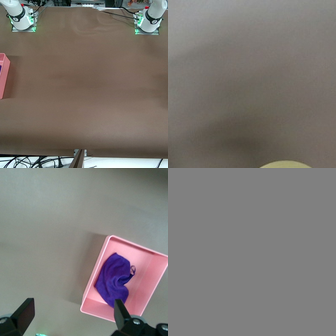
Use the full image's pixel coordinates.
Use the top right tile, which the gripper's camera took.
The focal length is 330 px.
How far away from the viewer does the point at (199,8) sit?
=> 28.3 cm
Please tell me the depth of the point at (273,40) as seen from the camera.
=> 29.1 cm
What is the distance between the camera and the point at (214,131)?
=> 31.1 cm
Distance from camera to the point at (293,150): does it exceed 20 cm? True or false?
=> True
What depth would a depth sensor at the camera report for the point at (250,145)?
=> 31.7 cm
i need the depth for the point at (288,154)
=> 32.3 cm
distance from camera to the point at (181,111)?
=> 30.3 cm
